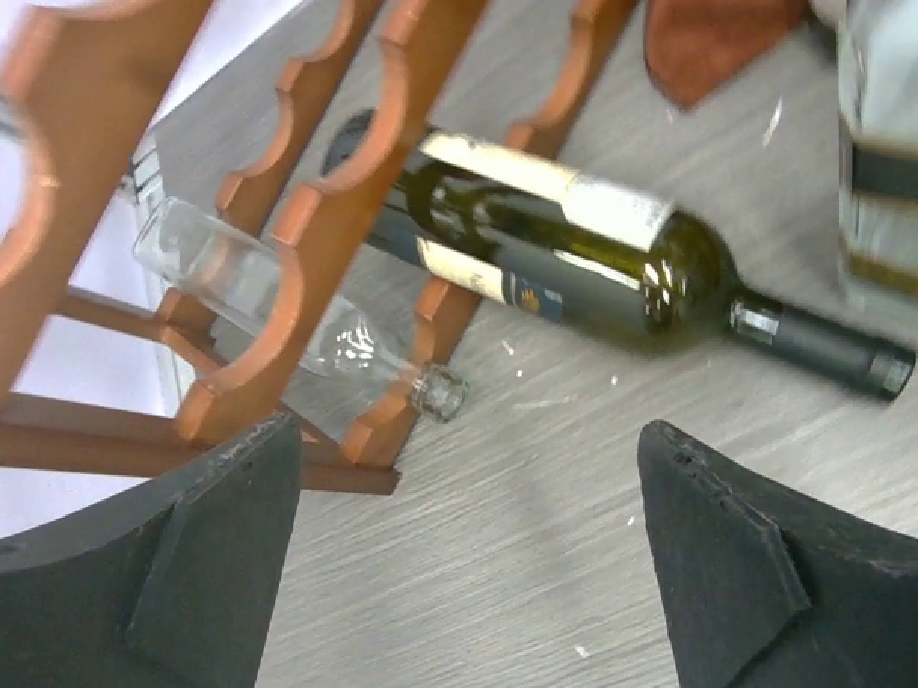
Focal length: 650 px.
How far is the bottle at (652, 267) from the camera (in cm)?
28.9
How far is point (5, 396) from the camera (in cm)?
20.4
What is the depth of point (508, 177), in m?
0.311
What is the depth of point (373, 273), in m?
0.445
